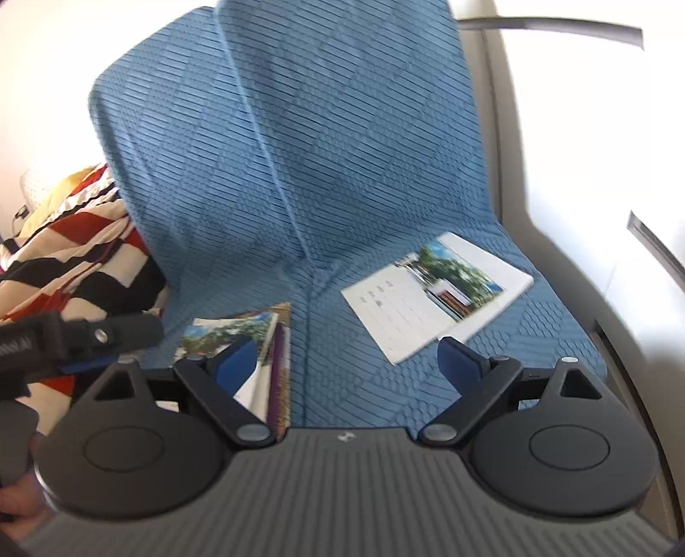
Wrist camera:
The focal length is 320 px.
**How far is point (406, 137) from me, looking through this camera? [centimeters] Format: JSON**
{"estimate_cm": 44.3}

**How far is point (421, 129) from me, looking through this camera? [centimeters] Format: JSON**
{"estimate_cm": 43.6}

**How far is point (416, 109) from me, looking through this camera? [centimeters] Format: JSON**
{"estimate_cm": 42.0}

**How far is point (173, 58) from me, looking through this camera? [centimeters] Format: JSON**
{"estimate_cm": 37.8}

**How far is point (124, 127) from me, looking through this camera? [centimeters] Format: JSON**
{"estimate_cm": 44.2}

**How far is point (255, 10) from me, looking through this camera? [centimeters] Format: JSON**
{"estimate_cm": 32.6}

